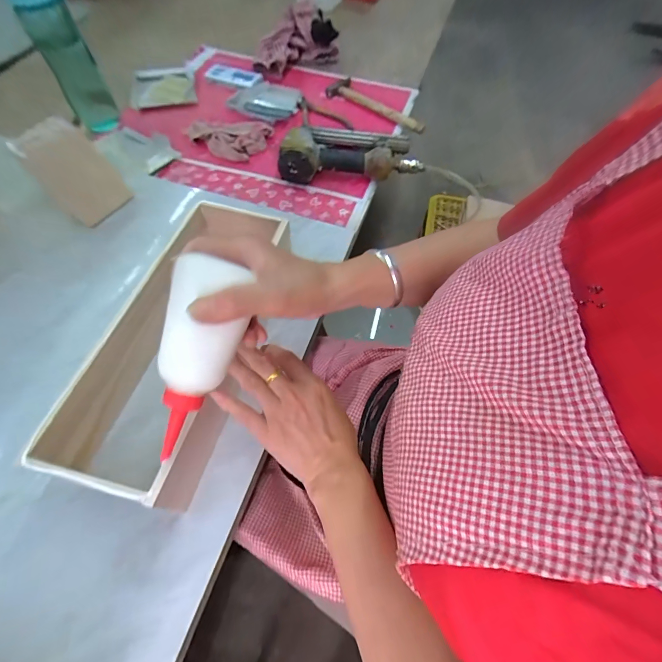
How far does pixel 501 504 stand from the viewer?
15.4 cm

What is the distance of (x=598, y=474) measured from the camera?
132mm

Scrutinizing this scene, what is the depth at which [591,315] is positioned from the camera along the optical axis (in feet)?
0.553

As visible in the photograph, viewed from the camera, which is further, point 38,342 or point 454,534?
point 38,342

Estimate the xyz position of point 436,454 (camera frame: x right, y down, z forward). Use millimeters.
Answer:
(58, 68, 192)

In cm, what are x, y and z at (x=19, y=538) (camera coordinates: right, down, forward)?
(-30.2, 20.1, 33.8)

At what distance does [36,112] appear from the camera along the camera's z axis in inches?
31.90

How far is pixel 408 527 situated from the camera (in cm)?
19.2

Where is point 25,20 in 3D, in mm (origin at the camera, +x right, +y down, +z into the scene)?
(-516, -525, 588)

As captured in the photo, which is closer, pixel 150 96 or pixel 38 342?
pixel 38 342

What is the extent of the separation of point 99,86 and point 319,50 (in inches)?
19.85

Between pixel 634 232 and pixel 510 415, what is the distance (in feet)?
0.349

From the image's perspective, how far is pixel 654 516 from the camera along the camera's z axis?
0.114 metres

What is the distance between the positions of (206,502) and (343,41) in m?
1.042

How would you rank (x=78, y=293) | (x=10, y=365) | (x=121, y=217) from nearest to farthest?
(x=10, y=365) → (x=78, y=293) → (x=121, y=217)

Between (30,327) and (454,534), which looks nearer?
(454,534)

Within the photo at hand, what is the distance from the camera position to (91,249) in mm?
511

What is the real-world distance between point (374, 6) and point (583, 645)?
144.6 centimetres

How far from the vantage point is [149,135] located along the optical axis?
69.9cm

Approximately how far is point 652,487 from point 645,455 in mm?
10

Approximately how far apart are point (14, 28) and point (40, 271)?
84.7 centimetres

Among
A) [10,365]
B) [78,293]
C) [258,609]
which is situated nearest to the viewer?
[10,365]

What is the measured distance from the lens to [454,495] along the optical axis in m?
0.173
